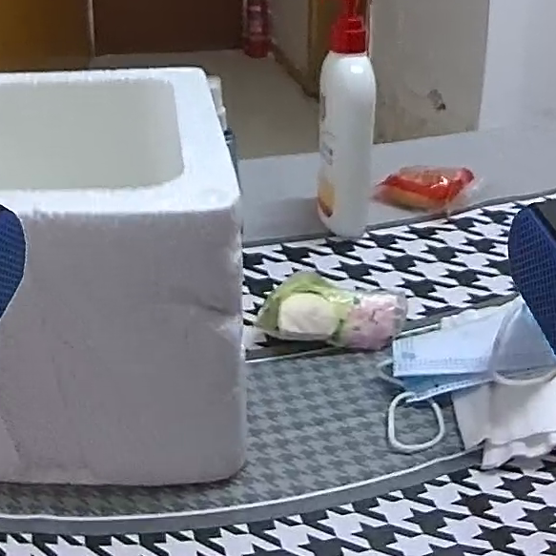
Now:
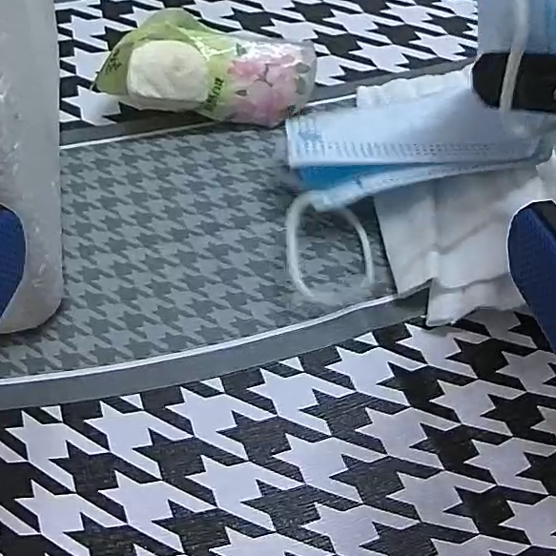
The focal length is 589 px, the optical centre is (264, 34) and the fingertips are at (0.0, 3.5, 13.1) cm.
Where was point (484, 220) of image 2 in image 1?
[522, 402]
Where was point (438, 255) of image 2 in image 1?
[490, 425]
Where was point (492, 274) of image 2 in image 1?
[525, 434]
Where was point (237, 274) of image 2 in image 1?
[359, 444]
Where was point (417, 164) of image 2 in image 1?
[478, 373]
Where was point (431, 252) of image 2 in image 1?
[486, 424]
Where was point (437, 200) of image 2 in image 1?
[491, 391]
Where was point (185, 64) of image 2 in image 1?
[319, 311]
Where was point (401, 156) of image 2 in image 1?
[467, 367]
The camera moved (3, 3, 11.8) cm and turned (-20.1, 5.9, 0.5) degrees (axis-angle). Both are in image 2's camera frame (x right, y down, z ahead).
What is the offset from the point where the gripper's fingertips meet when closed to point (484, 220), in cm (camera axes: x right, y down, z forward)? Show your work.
In image 1: (522, 402)
Lens distortion: too large to triangulate
Depth by eye ≈ 18.6 cm
Right of the camera ≈ 7.6 cm
Down from the camera ≈ 6.4 cm
Offset = (right, down, depth) − fingertips = (7.6, 6.4, 18.6) − (0.0, 3.5, 13.1) = (7.6, 2.9, 5.5) cm
Between the fingers? no
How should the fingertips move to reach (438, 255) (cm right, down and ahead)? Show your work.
In image 1: (490, 425)
Lens distortion: too large to triangulate
Depth by eye ≈ 17.9 cm
Right of the camera ≈ 5.7 cm
Down from the camera ≈ 7.3 cm
Offset = (right, down, depth) − fingertips = (5.7, 7.3, 17.9) − (0.0, 3.5, 13.1) = (5.7, 3.8, 4.8) cm
Between the fingers? no
